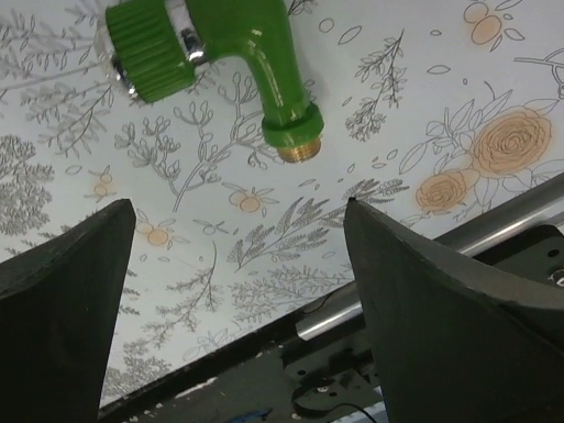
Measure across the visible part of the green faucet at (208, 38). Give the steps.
True size ≈ 6.8 cm
Opposite edges: (105, 54), (289, 26)
Size in pixels = √((289 − 105)² + (54 − 26)²) = 186 px
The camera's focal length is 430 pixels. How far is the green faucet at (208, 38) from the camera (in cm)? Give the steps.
Depth = focal length × true size ÷ size in pixels = 430 × 6.8 ÷ 186 = 15.7 cm
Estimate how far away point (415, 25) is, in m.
0.182
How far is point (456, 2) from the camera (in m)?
0.177
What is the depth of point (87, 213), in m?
0.236
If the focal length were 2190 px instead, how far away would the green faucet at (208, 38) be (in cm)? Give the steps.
Depth = focal length × true size ÷ size in pixels = 2190 × 6.8 ÷ 186 = 80.1 cm
